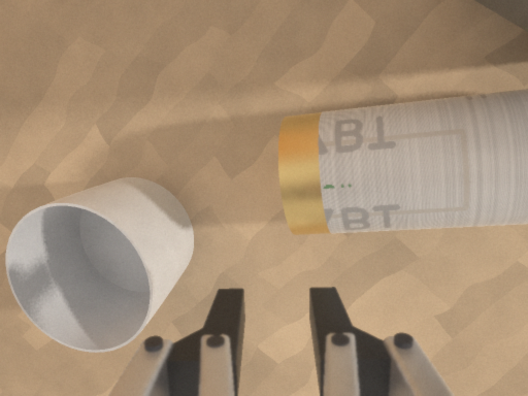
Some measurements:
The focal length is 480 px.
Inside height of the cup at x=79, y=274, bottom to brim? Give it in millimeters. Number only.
49

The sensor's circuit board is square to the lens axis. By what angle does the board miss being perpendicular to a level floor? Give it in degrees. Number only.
69

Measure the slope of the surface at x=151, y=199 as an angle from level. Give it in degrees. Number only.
86

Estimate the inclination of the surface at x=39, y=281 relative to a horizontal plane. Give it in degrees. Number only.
87

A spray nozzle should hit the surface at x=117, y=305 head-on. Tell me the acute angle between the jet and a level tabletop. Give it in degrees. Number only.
4

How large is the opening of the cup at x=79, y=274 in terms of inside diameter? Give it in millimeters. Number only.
67

